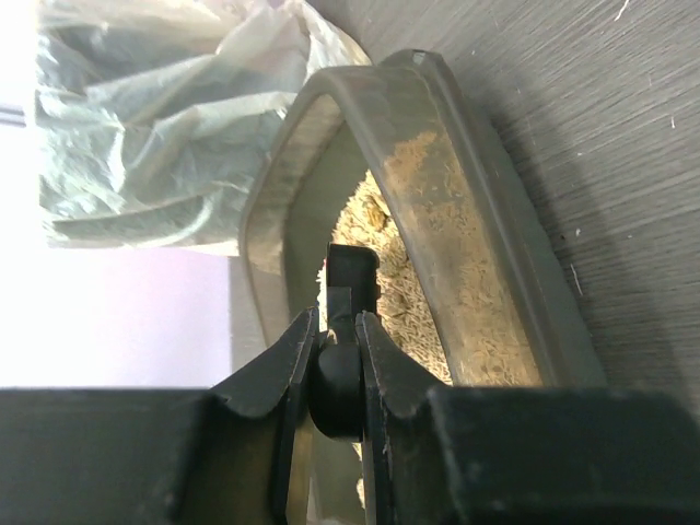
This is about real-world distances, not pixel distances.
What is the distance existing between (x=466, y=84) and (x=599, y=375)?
0.688 feet

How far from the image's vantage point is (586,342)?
0.20 meters

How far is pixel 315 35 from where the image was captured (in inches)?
16.61

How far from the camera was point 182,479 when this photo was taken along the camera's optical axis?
0.03 metres

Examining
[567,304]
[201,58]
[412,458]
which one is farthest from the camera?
[201,58]

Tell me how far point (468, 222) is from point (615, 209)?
0.08 meters

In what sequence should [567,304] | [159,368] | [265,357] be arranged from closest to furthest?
[265,357] < [567,304] < [159,368]

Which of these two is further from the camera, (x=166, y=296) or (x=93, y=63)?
(x=166, y=296)

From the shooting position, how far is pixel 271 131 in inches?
15.99

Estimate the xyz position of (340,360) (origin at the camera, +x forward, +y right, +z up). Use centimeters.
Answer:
(10.7, -0.1, -2.3)

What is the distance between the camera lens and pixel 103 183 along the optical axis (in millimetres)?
345

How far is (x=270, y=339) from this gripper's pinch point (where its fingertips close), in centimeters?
23.9

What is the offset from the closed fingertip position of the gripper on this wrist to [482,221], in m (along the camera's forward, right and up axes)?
(0.048, 0.066, 0.039)

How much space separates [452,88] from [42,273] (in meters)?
0.81

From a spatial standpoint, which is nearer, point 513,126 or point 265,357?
point 265,357

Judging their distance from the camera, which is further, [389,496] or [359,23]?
[359,23]

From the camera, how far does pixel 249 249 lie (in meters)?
0.39

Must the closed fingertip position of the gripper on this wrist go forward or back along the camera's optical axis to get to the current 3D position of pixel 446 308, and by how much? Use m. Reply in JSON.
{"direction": "forward", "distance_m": 0.033}

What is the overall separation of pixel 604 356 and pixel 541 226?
72 millimetres

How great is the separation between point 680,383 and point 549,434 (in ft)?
0.66

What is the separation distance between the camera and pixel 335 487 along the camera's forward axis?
34.6cm

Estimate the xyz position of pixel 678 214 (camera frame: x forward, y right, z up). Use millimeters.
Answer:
(184, 145, 23)

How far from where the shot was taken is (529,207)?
234mm

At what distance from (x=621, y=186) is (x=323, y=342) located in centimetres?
17.4

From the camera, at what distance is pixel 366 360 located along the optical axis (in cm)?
9.9

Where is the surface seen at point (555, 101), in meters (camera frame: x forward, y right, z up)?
(0.239, 0.118, 0.093)

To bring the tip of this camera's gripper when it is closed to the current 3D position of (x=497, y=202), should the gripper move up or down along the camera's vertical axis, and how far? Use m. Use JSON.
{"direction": "up", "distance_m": 0.047}
